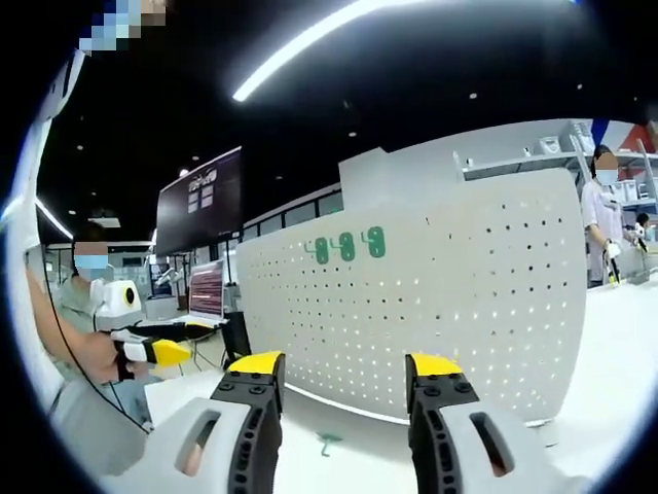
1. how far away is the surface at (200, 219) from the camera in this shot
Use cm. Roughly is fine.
72
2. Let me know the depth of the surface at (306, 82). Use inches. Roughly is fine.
66
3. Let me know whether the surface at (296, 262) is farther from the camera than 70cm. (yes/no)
No.
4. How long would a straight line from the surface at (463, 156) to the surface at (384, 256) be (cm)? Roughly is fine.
274
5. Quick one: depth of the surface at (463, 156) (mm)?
2255
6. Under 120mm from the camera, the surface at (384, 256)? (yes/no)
No.
